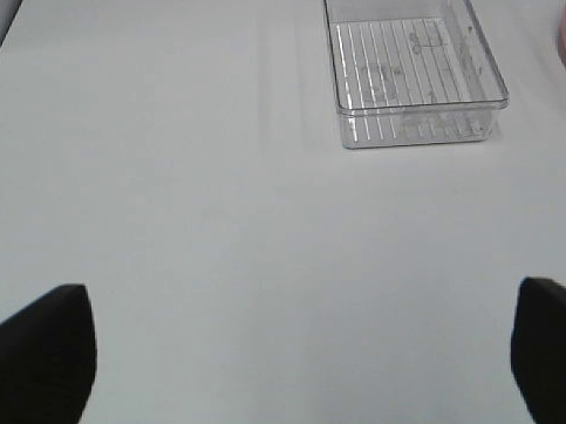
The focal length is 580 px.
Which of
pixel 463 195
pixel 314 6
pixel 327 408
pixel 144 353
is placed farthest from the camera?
pixel 314 6

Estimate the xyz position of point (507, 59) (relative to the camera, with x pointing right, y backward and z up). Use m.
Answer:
(0.213, -0.534, 0.144)

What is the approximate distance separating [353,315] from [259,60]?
0.276 metres

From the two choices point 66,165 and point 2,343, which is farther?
point 66,165

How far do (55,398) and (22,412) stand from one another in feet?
0.035

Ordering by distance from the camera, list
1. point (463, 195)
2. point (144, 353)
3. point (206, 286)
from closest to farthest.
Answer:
point (144, 353) → point (206, 286) → point (463, 195)

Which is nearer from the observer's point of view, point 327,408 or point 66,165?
point 327,408

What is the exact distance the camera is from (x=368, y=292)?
396mm

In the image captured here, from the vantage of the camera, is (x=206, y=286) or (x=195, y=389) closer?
(x=195, y=389)

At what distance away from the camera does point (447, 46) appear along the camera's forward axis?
548 millimetres

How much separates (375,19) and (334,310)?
32.9 centimetres

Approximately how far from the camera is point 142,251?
1.393ft

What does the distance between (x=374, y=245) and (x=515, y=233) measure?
0.338 feet

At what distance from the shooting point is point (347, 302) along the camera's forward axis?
392 mm

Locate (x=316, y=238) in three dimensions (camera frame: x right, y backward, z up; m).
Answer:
(0.025, -0.424, -0.019)

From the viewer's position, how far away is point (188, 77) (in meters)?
0.536

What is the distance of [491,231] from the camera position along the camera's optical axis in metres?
0.422

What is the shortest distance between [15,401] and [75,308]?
0.022 meters

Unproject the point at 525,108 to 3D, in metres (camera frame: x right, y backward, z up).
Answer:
(0.212, -0.495, 0.090)

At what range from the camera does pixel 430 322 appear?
381 mm

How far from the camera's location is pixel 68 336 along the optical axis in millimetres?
110

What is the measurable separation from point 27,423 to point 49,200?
387 mm

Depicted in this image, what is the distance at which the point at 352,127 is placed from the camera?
0.468m
